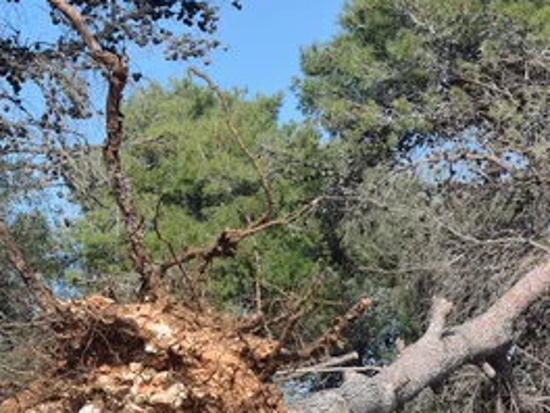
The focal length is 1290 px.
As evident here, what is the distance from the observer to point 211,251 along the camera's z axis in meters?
6.63

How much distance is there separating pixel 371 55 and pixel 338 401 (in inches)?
231

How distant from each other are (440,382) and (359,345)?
340 centimetres

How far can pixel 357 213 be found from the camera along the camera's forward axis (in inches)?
431

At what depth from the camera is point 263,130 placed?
1295 centimetres

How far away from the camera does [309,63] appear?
42.7 ft

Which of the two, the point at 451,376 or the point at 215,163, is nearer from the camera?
the point at 451,376

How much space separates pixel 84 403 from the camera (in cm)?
606

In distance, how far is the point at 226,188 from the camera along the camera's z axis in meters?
11.8

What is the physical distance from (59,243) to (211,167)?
101 inches

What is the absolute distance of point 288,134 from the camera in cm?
1201

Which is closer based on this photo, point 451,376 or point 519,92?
point 451,376

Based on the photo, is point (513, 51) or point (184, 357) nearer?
point (184, 357)

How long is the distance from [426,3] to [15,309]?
5246 millimetres

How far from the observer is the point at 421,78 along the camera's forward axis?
12293mm

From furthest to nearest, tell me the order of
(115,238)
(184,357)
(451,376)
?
(115,238) > (451,376) > (184,357)

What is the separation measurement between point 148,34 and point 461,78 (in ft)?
9.18

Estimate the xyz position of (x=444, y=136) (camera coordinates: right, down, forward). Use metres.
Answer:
(1.46, -0.60, 11.08)

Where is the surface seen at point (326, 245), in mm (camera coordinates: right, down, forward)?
(454, 343, 11554)

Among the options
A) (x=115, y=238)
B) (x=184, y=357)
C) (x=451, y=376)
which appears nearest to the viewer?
(x=184, y=357)

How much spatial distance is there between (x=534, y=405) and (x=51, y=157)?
3974 mm

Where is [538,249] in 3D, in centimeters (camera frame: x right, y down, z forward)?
(203, 33, 985)

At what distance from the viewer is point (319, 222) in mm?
11648
